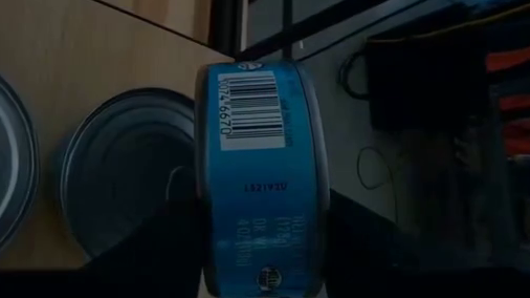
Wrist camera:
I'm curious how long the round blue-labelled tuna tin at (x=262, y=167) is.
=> Approx. 6.5 cm.
